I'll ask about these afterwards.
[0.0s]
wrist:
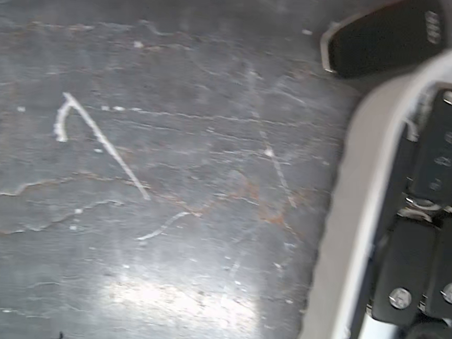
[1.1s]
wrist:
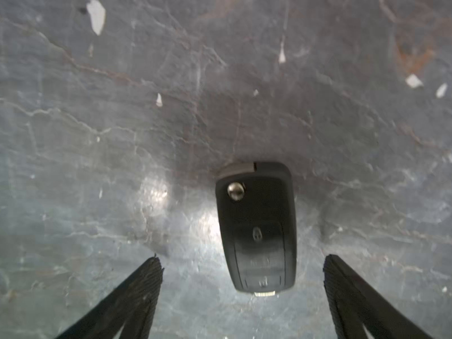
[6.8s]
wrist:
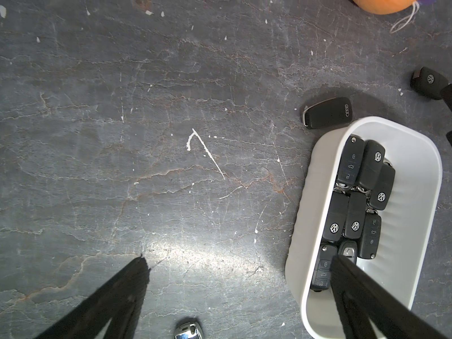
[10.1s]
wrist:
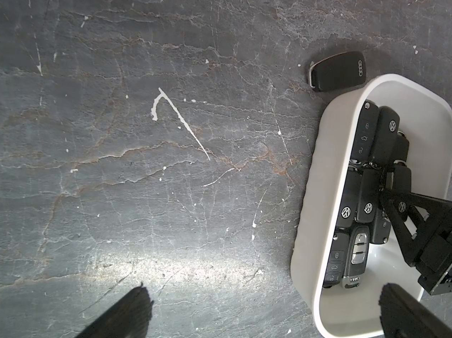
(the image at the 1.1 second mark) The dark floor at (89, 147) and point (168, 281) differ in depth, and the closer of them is the dark floor at (89, 147).
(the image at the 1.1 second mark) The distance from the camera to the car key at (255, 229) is 79 mm.
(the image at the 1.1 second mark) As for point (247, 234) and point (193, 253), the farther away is point (193, 253).
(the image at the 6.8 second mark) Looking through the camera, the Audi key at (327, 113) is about 238 mm away.
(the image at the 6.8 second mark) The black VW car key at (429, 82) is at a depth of 264 mm.
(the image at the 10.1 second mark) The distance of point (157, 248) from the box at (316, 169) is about 167 mm.
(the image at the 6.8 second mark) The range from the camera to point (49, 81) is 203 mm.
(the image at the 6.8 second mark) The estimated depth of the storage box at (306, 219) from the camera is 226 mm.
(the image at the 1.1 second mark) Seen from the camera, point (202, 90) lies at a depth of 79 mm.
